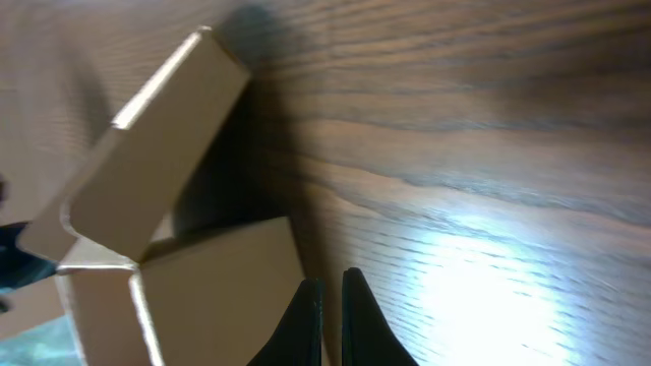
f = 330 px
<question>Between pixel (78, 81) and pixel (260, 225), which is nearer the lens?
A. pixel (78, 81)
B. pixel (260, 225)</question>
<answer>B</answer>
<question>Between pixel (607, 293) and pixel (333, 73), which is nearer the lens?
A. pixel (333, 73)
B. pixel (607, 293)</question>
<answer>B</answer>
<question>Between pixel (287, 267) and pixel (524, 62), which is nearer the lens?
A. pixel (287, 267)
B. pixel (524, 62)</question>
<answer>B</answer>
<question>What's the distance from my viewpoint to pixel (486, 189)?
A. 0.219 m
B. 0.087 m
C. 0.138 m</question>
<answer>C</answer>
